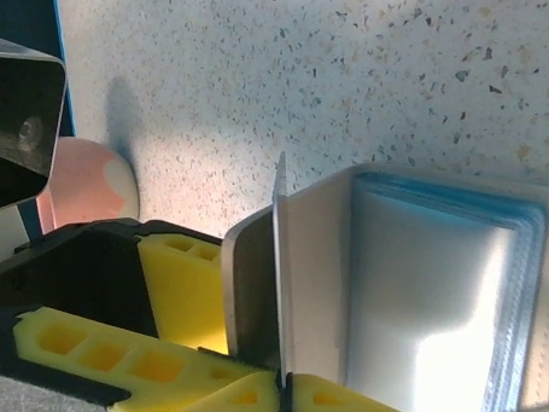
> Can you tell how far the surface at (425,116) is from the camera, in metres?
About 0.154 m from the camera.
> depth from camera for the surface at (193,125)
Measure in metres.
Its depth is about 0.311 m.
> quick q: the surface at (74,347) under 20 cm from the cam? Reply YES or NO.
YES
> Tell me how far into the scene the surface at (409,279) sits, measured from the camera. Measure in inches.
Its depth is about 6.3 in.
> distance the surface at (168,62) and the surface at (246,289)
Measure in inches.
Close to 10.0 in.
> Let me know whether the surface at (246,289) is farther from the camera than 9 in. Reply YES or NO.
NO
